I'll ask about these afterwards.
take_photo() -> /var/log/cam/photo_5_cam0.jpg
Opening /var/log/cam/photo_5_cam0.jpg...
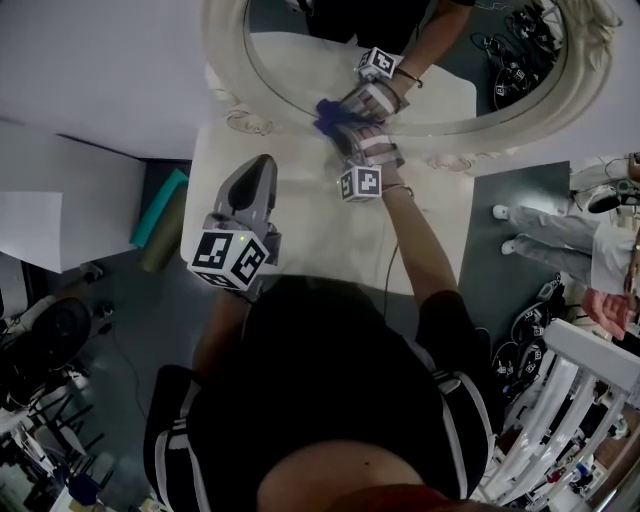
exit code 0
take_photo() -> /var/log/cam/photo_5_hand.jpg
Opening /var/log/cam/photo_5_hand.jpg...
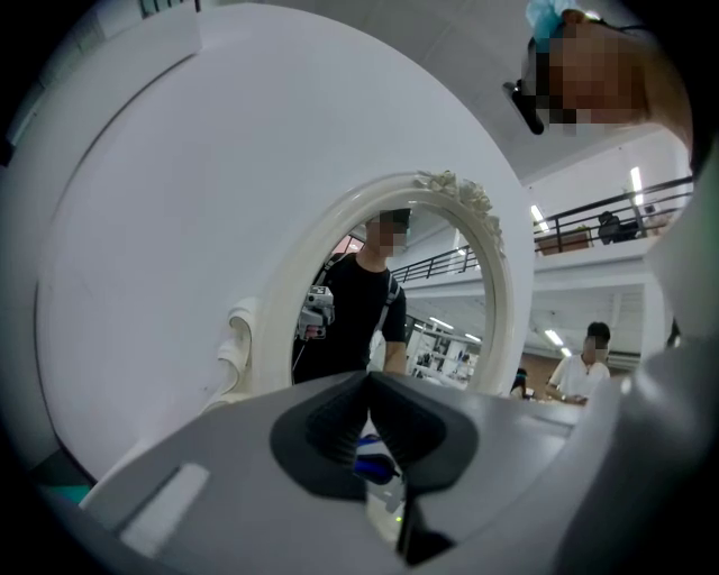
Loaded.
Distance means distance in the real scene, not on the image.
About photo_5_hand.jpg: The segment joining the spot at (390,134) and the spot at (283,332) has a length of 426 mm.
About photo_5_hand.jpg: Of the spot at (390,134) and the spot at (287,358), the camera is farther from the spot at (390,134).
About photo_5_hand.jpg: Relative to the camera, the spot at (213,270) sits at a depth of 185 mm.
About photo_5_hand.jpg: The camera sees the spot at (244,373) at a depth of 180 mm.
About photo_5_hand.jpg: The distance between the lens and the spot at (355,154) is 251 mm.
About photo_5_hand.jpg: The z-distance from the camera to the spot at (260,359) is 186 mm.
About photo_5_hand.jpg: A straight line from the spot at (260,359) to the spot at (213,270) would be 136 mm long.
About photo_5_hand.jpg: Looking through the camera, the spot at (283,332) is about 206 mm away.
